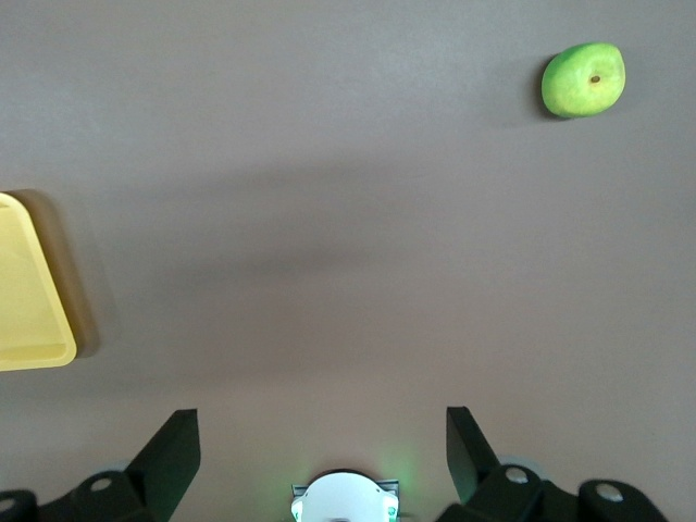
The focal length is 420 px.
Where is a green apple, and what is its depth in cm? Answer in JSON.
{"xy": [583, 81], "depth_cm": 45.4}
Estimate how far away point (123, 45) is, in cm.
50.5
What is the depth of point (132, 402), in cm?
68.3
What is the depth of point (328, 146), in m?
0.541
